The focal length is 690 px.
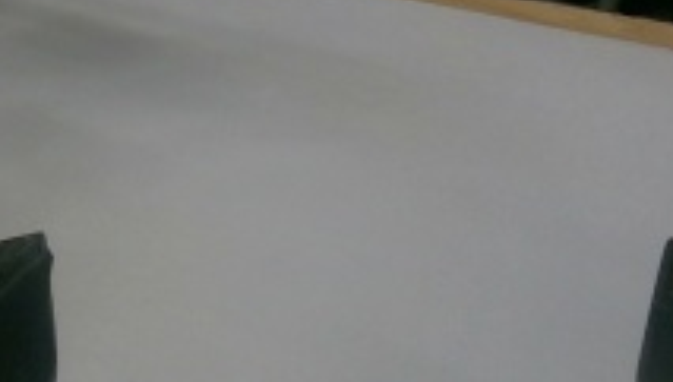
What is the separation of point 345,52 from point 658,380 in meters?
0.325

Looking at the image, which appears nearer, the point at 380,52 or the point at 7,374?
the point at 7,374

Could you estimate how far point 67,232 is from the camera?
253 mm

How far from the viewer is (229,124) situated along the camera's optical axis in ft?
1.058

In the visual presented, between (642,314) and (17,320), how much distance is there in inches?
7.98

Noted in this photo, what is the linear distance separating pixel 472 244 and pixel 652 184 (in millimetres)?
88

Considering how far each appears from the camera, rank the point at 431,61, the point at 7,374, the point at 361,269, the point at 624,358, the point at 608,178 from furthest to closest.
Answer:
the point at 431,61, the point at 608,178, the point at 361,269, the point at 624,358, the point at 7,374

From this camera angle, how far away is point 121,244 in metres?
0.248

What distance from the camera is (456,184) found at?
0.932ft

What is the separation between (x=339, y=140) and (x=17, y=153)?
0.145m

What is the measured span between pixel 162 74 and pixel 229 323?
19.3 centimetres

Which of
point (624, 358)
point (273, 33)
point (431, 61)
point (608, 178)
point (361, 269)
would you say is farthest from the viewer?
point (273, 33)

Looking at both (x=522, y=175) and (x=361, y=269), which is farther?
(x=522, y=175)

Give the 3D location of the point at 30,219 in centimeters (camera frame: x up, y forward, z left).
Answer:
(-1.1, 25.9, 12.0)

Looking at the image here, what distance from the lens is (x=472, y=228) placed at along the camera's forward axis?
260mm

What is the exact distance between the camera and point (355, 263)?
242 millimetres

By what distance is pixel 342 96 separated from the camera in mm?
348

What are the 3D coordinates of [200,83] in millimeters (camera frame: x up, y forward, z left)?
(56, 358, 71)

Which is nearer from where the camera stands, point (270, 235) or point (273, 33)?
point (270, 235)

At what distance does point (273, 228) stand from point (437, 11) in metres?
0.246

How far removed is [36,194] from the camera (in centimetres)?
27.3

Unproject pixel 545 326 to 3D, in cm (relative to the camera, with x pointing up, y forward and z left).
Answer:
(-4.3, 21.9, -6.5)

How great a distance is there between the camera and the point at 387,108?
1.110 ft
